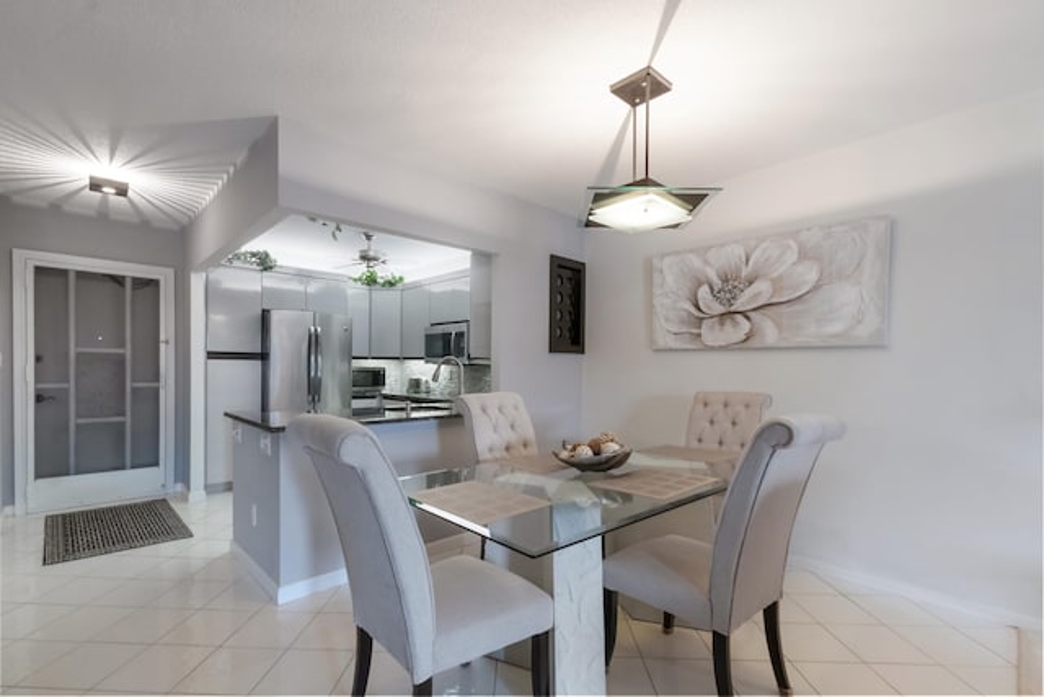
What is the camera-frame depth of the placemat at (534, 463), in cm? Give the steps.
Opposite edges: (497, 464), (563, 464)
Physical size across the line of sight: about 30.6 cm
Size in pixels = 563 - 497 = 66 px
Focal length: about 510 px
Depth = focal length * physical size / size in pixels = 510 * 30.6 / 66 = 236.5 cm
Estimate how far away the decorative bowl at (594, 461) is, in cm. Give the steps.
Opposite edges: (556, 459), (631, 454)
Physical size across the line of sight: about 31.4 cm
Size in pixels = sqrt((631 - 556)^2 + (459 - 454)^2) = 75 px
Depth = focal length * physical size / size in pixels = 510 * 31.4 / 75 = 213.5 cm
